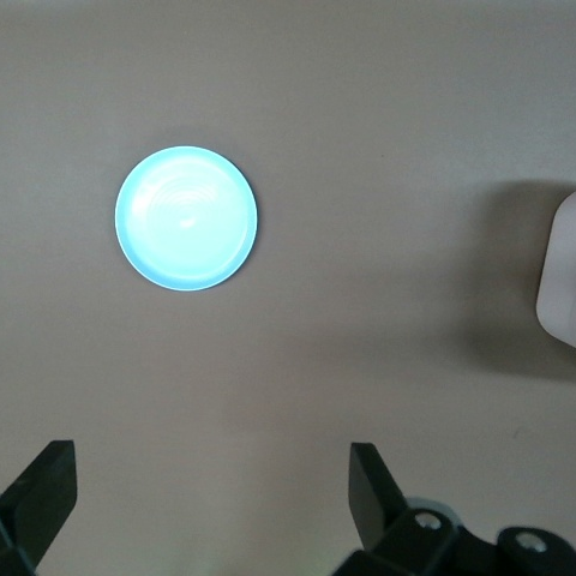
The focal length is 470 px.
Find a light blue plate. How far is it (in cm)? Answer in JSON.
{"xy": [185, 209], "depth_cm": 60.9}
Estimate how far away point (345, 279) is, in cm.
61.8
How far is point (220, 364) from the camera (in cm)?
64.5
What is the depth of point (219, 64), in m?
0.587
